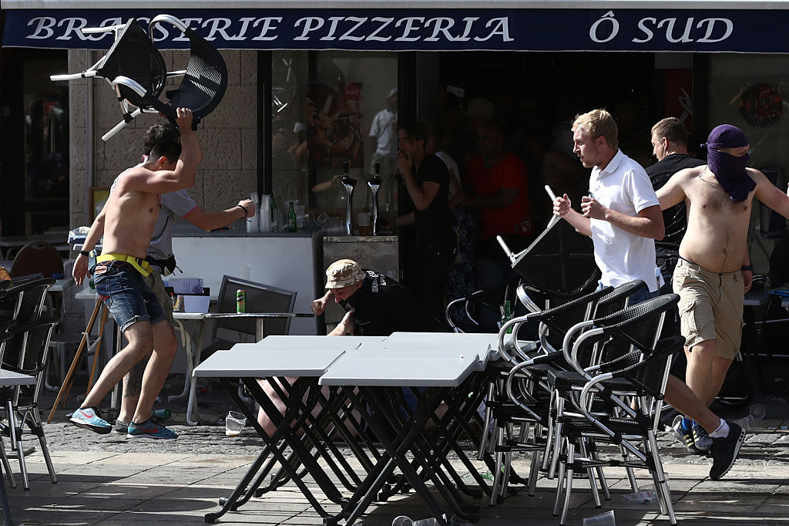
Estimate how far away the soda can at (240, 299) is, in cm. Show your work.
Edges: (240, 289), (240, 313)
Real size ≈ 16.2 cm
Apparent size = 313 - 289 = 24 px
Focal length ≈ 2500 px
Distance = focal length * real size / apparent size = 2500 * 16.2 / 24 = 1687.5 cm
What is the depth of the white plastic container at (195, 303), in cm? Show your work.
Edges: (183, 304), (209, 304)
Real size ≈ 16.9 cm
Apparent size = 209 - 183 = 26 px
Distance = focal length * real size / apparent size = 2500 * 16.9 / 26 = 1625.0 cm
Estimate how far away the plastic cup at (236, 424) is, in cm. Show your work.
Edges: (233, 411), (233, 437)
Real size ≈ 15.4 cm
Apparent size = 437 - 411 = 26 px
Distance = focal length * real size / apparent size = 2500 * 15.4 / 26 = 1480.8 cm
